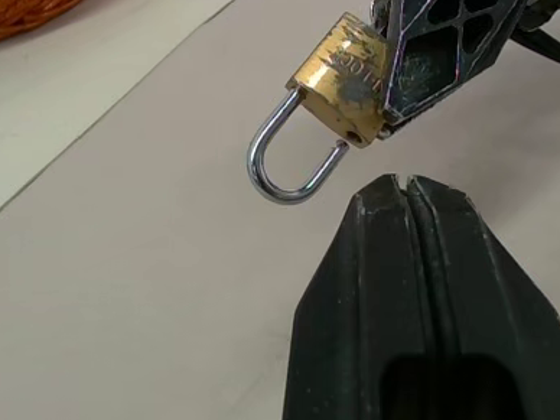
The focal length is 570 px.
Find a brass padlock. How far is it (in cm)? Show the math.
Location: (338, 84)
Endpoints: (287, 86), (359, 146)
Span in the image = √((359 − 287)² + (146 − 86)²) = 94 px
Physical span ≈ 2.1 cm
Distance from the camera = focal length × physical span / span in the image = 570 × 2.1 / 94 = 12.7 cm
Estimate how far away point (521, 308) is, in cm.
6.6
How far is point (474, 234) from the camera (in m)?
0.074
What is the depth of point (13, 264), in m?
0.265
